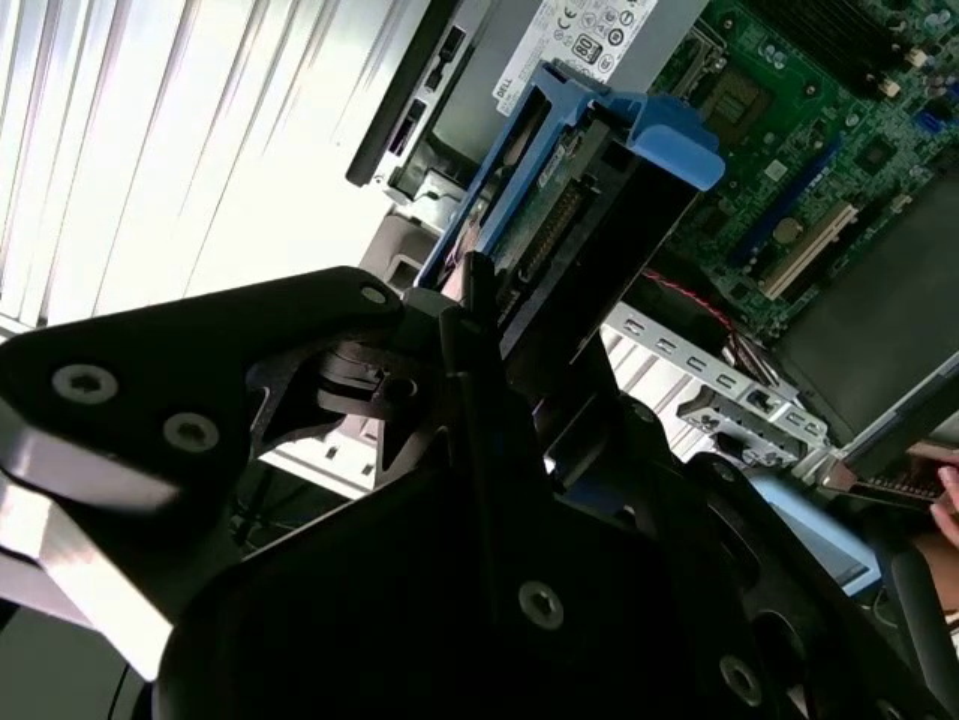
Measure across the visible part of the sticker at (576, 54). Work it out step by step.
Real size ≈ 4.3 cm
Endpoints: (529, 25), (610, 76)
Size in the image = √((610 − 529)² + (76 − 25)²) = 96 px
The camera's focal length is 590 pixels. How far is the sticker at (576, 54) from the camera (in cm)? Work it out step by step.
Depth = focal length × real size / size in the image = 590 × 4.3 / 96 = 26.4 cm
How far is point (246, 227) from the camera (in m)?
0.472
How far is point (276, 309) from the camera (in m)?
0.094
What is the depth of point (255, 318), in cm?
9.0
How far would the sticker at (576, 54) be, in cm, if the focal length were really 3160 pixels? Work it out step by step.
Depth = focal length × real size / size in the image = 3160 × 4.3 / 96 = 141.5 cm
